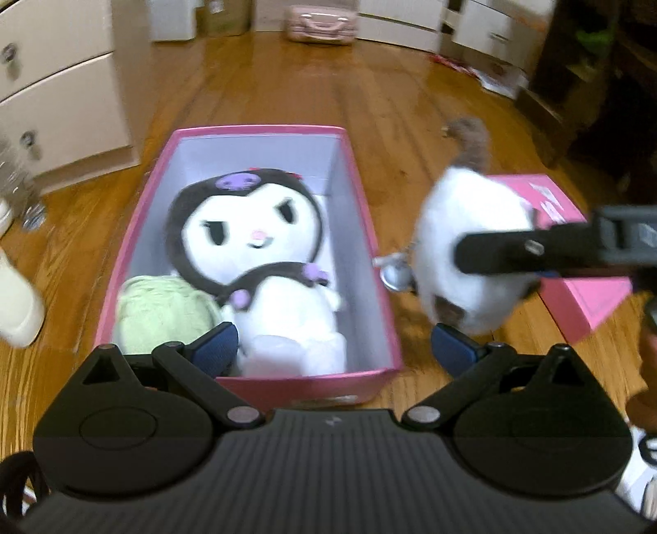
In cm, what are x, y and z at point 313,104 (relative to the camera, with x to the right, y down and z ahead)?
(-3.9, -32.0, 60.2)

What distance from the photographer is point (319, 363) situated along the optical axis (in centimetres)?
20.4

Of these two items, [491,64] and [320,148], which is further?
[491,64]

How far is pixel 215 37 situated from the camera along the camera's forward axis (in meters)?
0.992

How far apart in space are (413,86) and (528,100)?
0.445 m

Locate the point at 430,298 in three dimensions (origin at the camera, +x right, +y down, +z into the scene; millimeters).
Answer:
(50, 23, 150)

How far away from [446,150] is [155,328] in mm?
570

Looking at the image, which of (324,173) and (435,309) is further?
(324,173)

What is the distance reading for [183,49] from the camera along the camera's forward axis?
2.868 feet

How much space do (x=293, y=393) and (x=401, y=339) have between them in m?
0.149

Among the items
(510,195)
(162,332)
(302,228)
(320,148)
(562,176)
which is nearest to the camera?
(510,195)

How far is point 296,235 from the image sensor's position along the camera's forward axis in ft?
0.803

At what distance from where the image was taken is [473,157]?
0.153m

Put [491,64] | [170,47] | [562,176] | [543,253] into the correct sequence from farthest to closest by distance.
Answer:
[491,64]
[170,47]
[562,176]
[543,253]

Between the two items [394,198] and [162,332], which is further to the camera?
[394,198]

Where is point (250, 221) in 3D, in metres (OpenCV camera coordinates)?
(-0.063, -0.025, 0.230)

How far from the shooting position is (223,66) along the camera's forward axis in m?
0.737

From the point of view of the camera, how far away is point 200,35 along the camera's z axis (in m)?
0.978

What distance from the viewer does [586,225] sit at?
7.8 cm

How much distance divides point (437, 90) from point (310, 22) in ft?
1.718

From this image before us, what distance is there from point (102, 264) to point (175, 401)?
1.146ft

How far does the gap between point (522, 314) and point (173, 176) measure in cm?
45.5

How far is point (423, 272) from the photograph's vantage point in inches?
5.93
